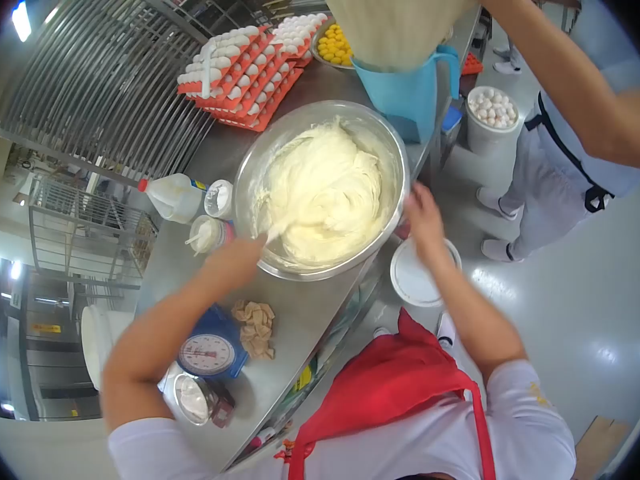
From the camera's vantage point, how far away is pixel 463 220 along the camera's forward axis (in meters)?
1.477

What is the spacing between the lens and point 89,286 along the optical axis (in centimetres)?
275.8

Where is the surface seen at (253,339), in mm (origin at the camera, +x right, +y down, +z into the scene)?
(-185, 279, 631)

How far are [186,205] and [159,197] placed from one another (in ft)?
0.320

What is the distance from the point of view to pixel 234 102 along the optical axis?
2.096 ft

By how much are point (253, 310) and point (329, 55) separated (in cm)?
76.3

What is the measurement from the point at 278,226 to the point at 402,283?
0.692m

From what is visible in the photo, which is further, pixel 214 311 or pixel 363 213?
pixel 214 311

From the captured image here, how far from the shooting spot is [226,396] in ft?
2.108

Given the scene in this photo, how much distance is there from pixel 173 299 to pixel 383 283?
1126 millimetres

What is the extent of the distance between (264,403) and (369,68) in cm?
87.5

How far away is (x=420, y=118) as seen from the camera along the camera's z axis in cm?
45.9

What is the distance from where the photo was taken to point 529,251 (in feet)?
2.229

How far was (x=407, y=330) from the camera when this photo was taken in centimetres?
70.8

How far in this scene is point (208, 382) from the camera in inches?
26.48

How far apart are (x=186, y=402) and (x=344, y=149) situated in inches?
35.93

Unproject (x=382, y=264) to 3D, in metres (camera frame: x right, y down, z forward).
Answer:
(0.325, 0.124, 1.240)

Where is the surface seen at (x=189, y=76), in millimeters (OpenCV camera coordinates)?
(-435, -557, 606)

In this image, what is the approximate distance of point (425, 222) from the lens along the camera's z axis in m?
0.352
